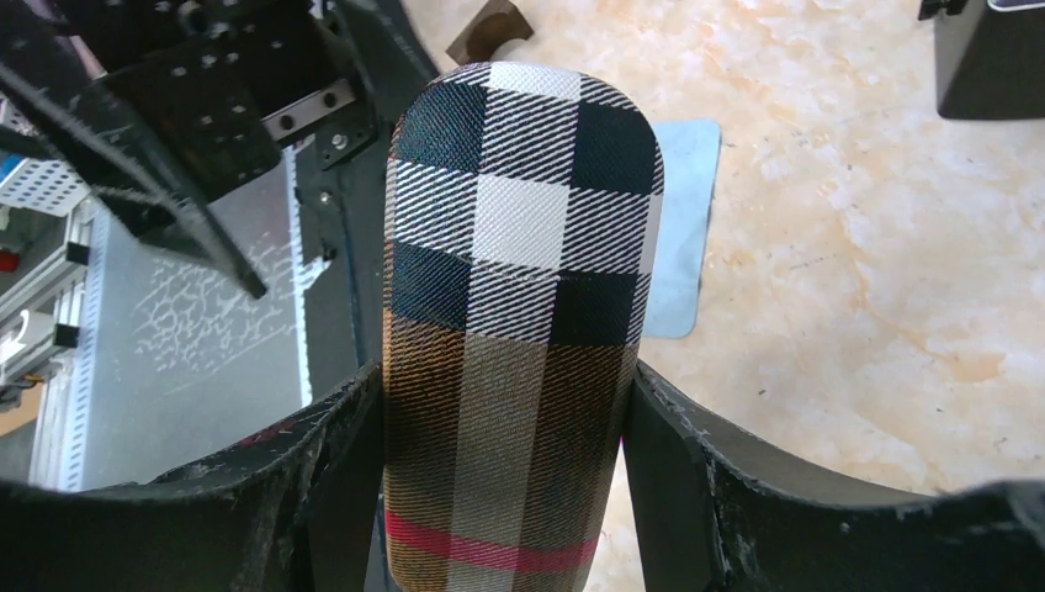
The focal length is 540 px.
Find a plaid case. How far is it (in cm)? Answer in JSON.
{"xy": [528, 169], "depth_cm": 10.4}
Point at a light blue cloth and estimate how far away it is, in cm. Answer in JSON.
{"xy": [687, 138], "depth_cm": 32.8}
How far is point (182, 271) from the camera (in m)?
0.571
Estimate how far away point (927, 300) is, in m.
0.247
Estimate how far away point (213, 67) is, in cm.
18.1
